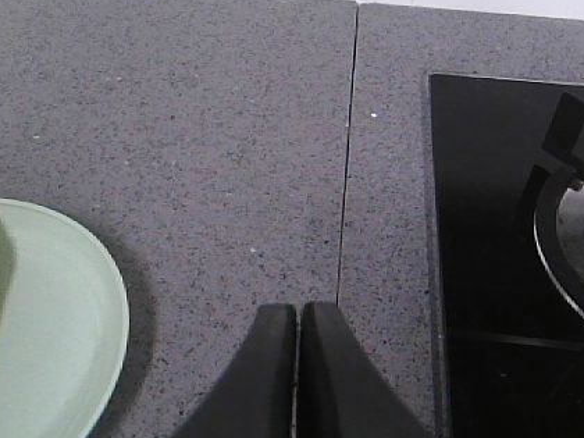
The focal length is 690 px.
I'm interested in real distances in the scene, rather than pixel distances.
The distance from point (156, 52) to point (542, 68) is 319 mm.
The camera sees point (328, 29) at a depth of 585 mm.
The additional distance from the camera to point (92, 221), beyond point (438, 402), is 85 mm.
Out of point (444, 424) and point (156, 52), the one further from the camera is point (156, 52).
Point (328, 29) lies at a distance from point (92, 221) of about 273 mm.
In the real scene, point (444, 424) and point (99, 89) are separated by 352 mm, point to point.
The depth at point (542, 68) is 560 mm.
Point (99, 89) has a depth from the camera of 527 mm.
